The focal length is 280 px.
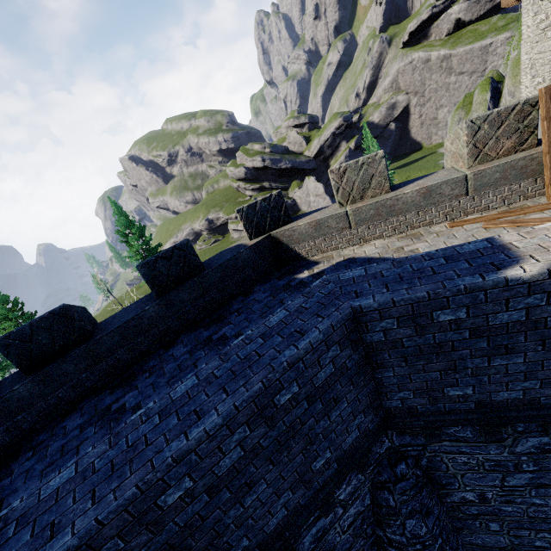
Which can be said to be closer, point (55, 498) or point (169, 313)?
point (55, 498)

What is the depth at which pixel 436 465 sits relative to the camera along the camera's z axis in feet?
19.9

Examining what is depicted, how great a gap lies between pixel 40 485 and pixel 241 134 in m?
83.9

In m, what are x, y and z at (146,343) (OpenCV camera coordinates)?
(-3.03, 1.59, 6.48)

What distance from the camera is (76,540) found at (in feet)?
8.00

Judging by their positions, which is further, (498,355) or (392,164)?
(392,164)

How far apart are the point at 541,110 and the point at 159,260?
334 inches

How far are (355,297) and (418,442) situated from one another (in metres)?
4.16

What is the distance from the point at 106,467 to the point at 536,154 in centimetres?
906

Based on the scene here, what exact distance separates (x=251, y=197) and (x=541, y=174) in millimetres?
59738

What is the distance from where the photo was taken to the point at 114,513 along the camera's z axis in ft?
8.45

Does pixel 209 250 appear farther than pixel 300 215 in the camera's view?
Yes

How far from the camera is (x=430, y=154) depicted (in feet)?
181

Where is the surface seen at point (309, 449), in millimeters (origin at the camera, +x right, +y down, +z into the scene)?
(478, 2450, 3871)

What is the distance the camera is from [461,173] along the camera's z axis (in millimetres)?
6297

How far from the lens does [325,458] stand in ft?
13.4

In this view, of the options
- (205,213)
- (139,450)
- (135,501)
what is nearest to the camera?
(135,501)

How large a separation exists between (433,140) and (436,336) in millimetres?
69854

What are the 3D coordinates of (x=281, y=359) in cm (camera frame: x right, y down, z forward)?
(8, 101, 332)

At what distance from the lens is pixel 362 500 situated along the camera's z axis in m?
5.91

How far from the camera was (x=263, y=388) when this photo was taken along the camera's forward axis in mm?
3213

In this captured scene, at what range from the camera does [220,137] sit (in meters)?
74.1

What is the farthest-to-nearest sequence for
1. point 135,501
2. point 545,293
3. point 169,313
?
point 169,313, point 545,293, point 135,501
